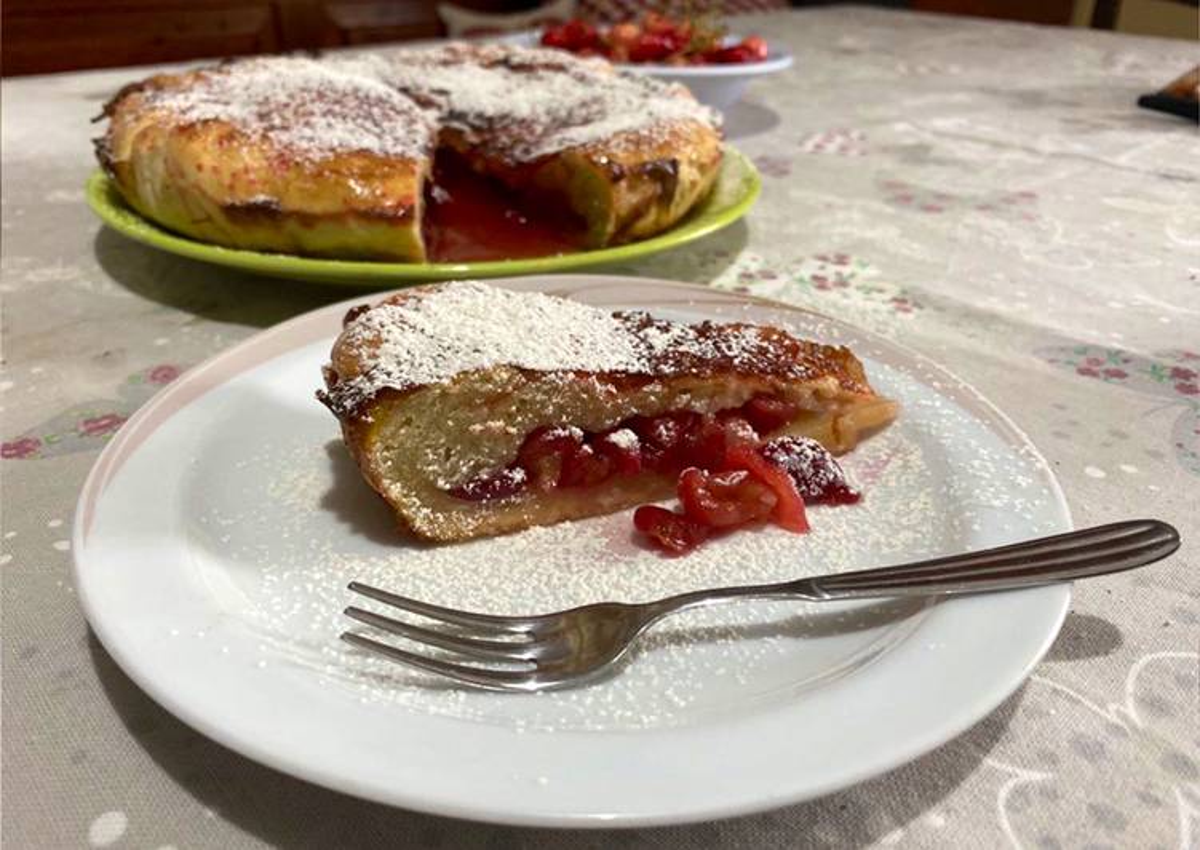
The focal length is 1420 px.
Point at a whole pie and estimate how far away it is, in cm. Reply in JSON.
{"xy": [413, 154], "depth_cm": 47.9}
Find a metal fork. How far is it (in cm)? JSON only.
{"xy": [623, 622], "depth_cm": 29.9}
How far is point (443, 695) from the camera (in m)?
0.283
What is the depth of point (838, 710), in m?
0.273
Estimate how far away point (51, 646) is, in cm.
30.8
